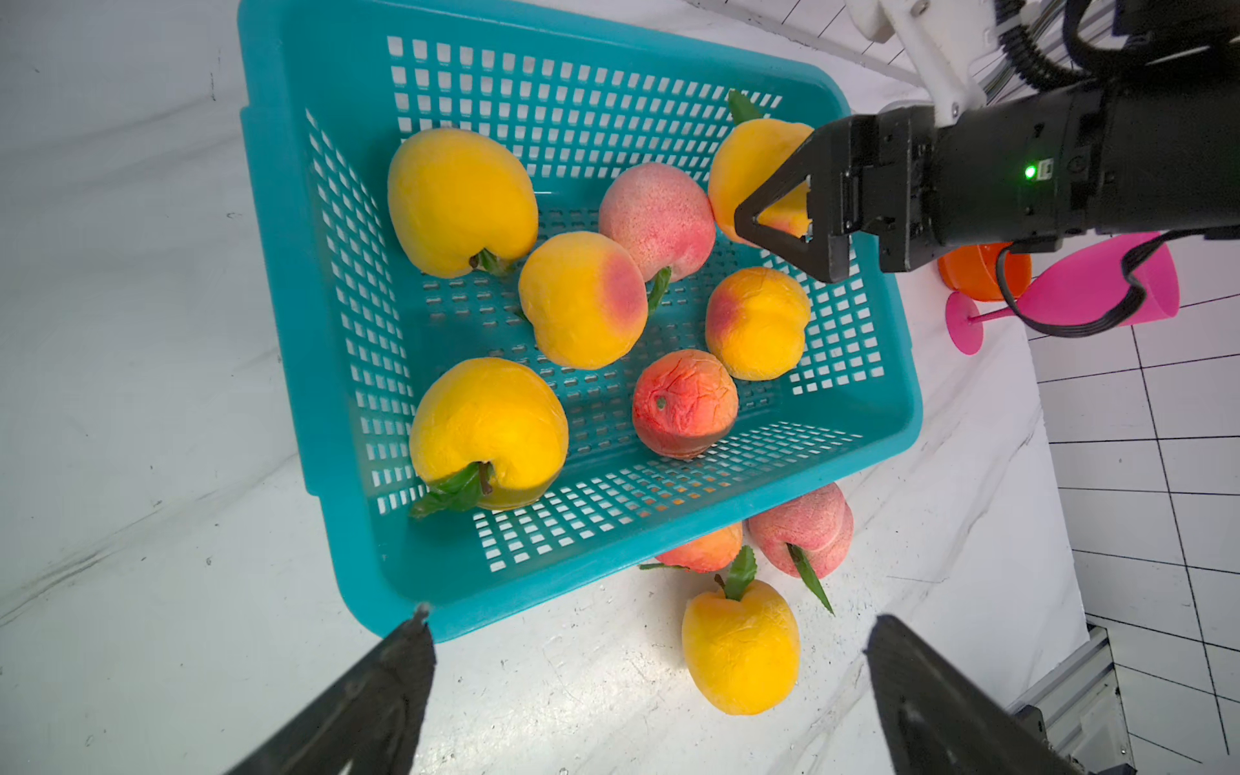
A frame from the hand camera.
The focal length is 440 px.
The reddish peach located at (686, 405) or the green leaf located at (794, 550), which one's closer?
reddish peach

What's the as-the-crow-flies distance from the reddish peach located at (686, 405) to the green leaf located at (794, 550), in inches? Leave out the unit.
5.3

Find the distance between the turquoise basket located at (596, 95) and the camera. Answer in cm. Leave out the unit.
26.6

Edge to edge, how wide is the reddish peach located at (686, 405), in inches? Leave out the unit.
2.7

